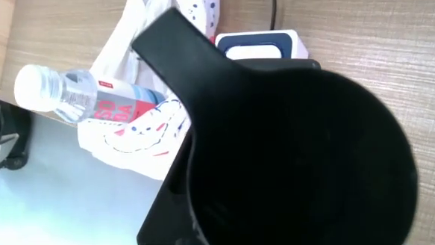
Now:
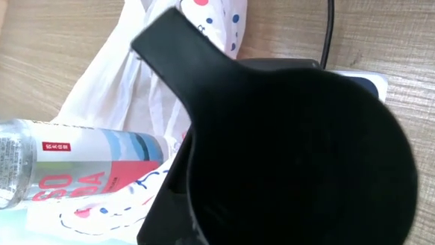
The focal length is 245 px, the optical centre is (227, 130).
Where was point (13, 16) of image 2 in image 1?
[21, 16]
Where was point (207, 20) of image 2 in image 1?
[194, 5]
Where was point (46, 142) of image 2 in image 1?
[100, 81]
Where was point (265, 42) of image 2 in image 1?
[235, 23]
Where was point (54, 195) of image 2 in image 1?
[105, 115]
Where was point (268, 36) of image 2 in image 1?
[236, 17]
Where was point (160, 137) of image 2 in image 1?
[161, 93]
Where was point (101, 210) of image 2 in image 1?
[132, 128]
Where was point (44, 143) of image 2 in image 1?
[99, 81]
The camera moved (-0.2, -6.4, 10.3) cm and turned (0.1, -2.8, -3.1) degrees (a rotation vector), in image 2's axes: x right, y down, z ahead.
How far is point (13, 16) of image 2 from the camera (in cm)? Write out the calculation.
Same point in image 1: (21, 16)
Lens distortion: small
With the camera's turn undone = (21, 16) rotated by (-0.1, 2.8, 3.1) degrees = (47, 11)
Shift in x = 47 - 13 = 34 px
Pixels from centre = 47 - 227 = -180 px
Depth = (focal length * move right - pixels from centre * move ahead) / shift = (245 * (-0.2) - (-180) * 10.3) / 34 = (-49 - (-1854)) / 34 = 1805 / 34 = 53.1 cm
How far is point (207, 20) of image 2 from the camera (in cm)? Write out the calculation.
Same point in image 1: (194, 5)
Lens distortion: small
With the camera's turn undone = (194, 5) rotated by (-0.1, 2.8, 3.1) degrees = (213, 5)
Shift in y = 5 - 20 = -15 px
Pixels from centre = 5 - 130 = -125 px
Depth = (focal length * move down - pixels from centre * move ahead) / shift = (245 * (-6.4) - (-125) * 10.3) / (-15) = (-1568 - (-1287.5)) / (-15) = -280.5 / (-15) = 18.7 cm
